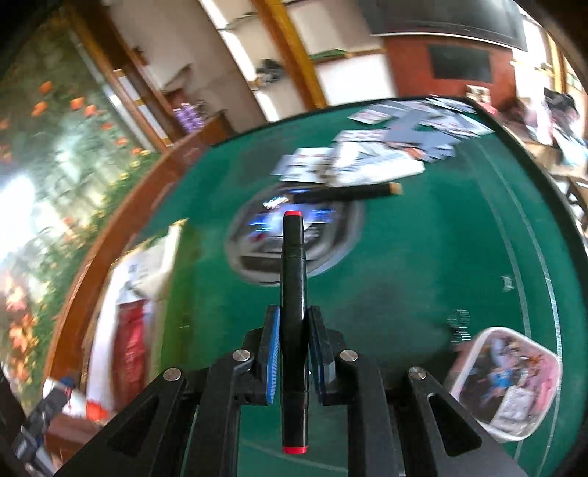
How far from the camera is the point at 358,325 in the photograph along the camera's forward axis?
0.179 meters

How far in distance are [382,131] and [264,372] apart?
16.57 inches

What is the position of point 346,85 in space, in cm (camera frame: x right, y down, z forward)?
(36.5, -110.3, 114.9)

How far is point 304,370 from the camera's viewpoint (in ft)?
0.337

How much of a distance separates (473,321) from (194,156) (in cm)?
160.3

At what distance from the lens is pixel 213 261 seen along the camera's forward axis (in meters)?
0.305

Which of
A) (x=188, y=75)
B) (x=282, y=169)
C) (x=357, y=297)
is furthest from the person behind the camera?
(x=188, y=75)

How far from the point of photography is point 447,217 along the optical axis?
0.201 metres

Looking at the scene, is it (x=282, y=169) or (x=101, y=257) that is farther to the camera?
(x=101, y=257)

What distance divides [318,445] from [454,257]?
0.205 m

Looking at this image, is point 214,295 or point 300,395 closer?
point 300,395

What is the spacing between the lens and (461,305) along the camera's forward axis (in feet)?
0.485

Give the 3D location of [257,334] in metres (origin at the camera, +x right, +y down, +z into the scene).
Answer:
(-0.015, 0.037, 0.098)

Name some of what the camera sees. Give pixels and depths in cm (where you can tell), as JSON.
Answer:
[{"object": "picture-printed pouch", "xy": [507, 378]}, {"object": "green table", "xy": [423, 256], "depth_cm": 19.0}, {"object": "black stick", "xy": [349, 192], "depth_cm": 26.6}, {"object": "round console", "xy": [336, 243], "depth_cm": 24.1}]

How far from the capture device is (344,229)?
248 mm

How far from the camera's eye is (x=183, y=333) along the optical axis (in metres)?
0.244

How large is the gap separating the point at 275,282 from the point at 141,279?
204mm

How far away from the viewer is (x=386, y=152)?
0.300 meters
